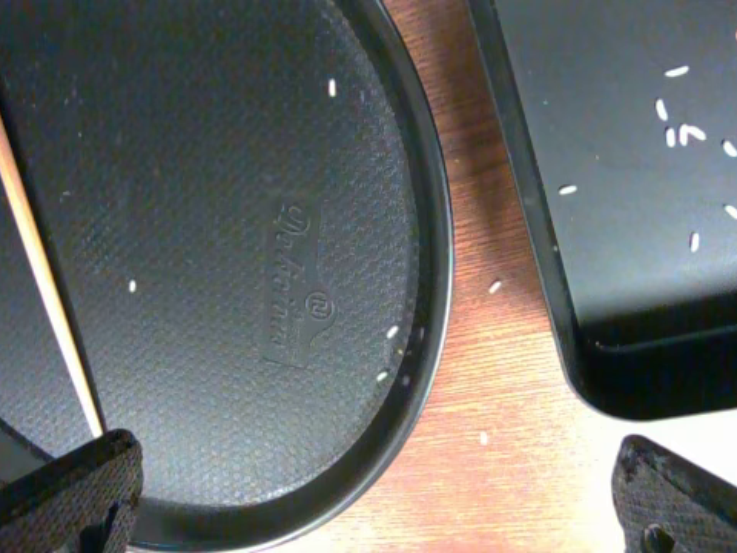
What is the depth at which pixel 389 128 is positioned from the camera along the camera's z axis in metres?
0.203

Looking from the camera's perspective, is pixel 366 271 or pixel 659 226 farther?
pixel 366 271

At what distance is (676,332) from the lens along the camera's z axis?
19.7cm

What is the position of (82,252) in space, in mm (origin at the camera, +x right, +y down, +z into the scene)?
(-151, -13, 264)

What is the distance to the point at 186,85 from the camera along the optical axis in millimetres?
222

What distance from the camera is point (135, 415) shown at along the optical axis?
0.942 ft

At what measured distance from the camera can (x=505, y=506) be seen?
244mm

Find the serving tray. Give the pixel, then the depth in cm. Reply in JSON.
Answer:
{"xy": [272, 307], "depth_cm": 24.2}

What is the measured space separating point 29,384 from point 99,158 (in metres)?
0.155

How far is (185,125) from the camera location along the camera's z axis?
0.227 metres

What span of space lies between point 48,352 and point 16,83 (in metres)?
0.147

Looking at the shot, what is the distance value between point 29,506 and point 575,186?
0.189 metres

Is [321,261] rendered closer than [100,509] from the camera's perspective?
No

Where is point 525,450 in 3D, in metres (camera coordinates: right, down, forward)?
(0.074, 0.082, 0.232)

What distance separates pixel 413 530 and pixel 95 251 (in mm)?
223

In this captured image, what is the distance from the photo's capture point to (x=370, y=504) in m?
0.265

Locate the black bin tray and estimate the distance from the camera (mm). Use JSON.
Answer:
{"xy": [625, 231], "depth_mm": 191}

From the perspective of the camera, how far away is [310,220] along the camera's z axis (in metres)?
0.224

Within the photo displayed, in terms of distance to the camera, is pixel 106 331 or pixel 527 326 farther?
pixel 106 331
